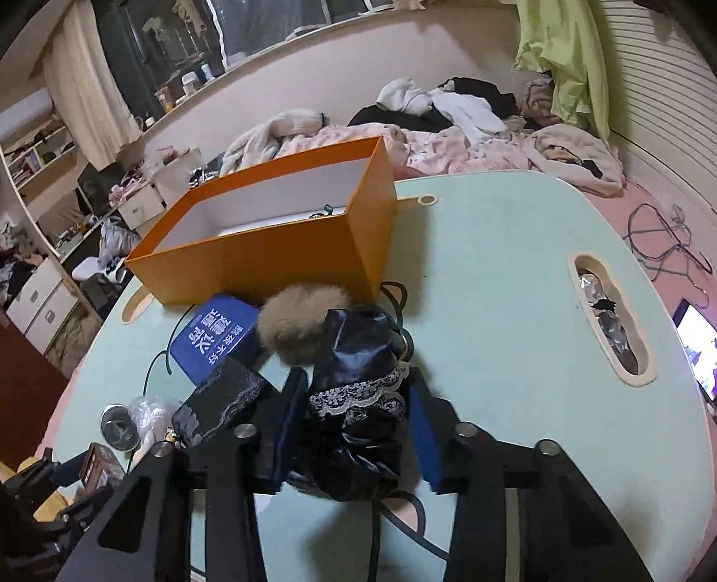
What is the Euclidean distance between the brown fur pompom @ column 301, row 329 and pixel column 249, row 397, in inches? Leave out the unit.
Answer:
1.8
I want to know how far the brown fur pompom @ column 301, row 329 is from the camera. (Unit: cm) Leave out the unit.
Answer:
14.7
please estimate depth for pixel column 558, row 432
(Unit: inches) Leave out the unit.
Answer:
3.8
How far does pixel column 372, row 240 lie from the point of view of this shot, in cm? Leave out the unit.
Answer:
18.1
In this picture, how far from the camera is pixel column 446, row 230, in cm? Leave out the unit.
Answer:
22.0
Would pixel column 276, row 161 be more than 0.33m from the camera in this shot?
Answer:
No.
